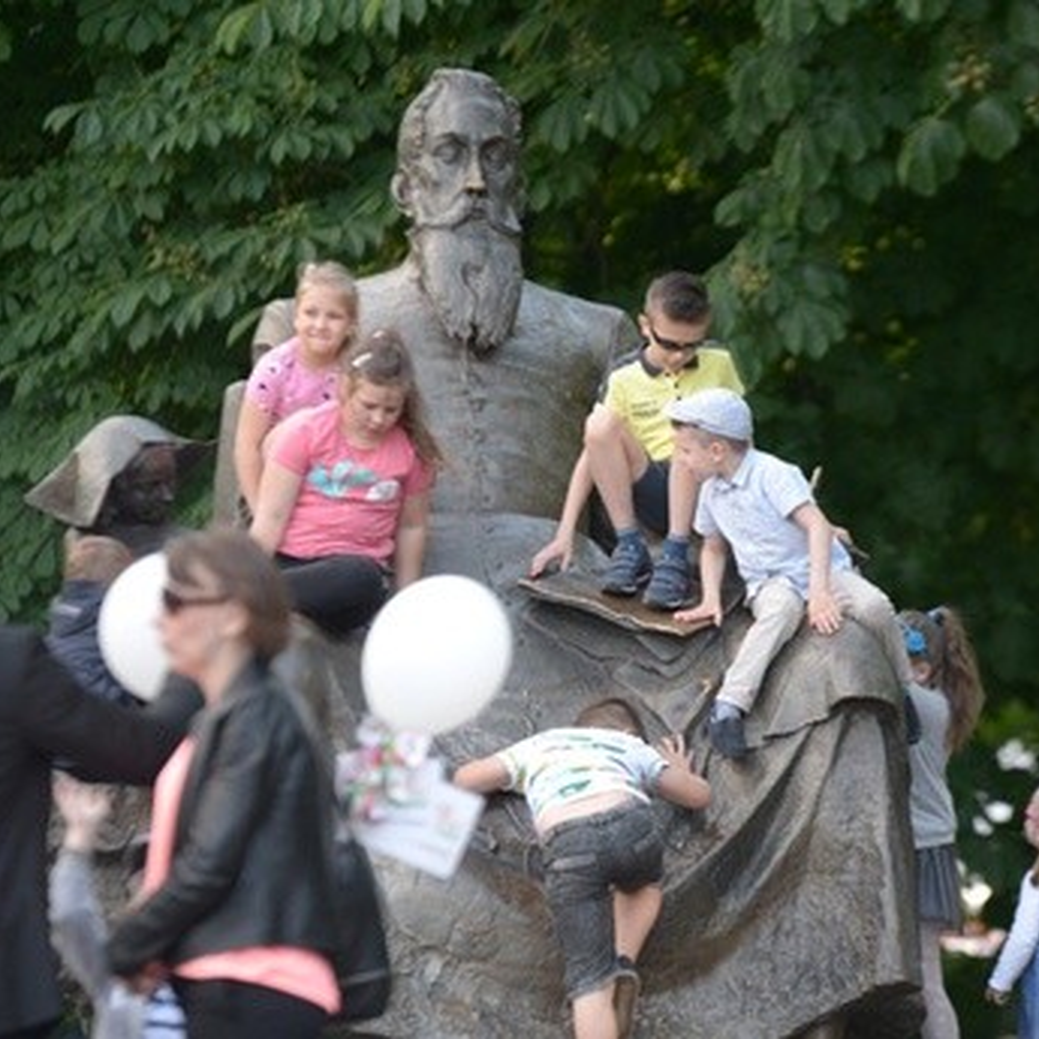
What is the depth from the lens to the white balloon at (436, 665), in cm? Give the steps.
Opposite edges: (436, 574), (436, 736)
Physical size parallel to the image plane: about 30.8 cm
Apparent size = 736 - 574 = 162 px
Focal length: about 4800 px
Depth = focal length * physical size / apparent size = 4800 * 30.8 / 162 = 912.6 cm
